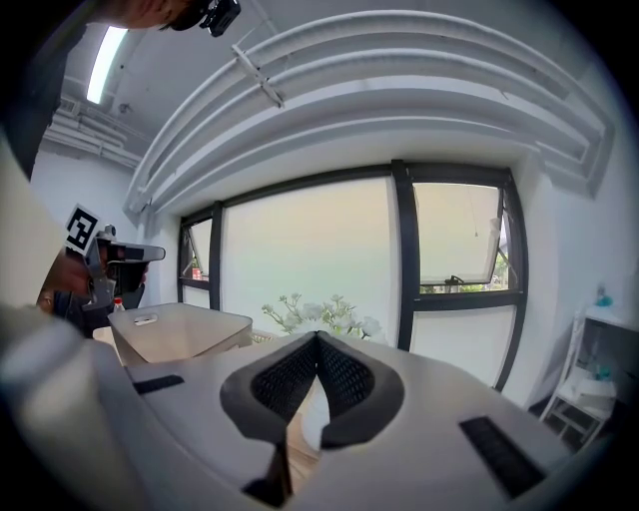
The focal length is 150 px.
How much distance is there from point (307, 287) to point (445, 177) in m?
1.20

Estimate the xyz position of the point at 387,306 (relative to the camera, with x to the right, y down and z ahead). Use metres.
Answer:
(0.425, 0.306, 0.861)

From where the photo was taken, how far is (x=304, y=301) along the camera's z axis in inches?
41.18

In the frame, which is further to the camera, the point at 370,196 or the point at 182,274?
the point at 182,274

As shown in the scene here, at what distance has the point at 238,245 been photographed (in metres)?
1.29

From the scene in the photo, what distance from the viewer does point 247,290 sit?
4.033 feet

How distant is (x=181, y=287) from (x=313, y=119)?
2360mm

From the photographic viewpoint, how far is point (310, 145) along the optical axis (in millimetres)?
724

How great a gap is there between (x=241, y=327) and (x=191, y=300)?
1.98m

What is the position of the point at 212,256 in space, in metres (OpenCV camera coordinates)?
(-1.051, -0.004, 1.307)

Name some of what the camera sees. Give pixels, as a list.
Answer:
- basket (180, 330)
- flowers (317, 311)

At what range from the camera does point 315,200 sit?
41.80 inches

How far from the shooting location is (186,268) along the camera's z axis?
5.433ft

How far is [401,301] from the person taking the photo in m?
0.76

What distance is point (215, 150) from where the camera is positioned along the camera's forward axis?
891 millimetres

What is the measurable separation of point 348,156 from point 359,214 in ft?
1.22

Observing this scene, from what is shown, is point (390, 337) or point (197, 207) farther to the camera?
point (197, 207)
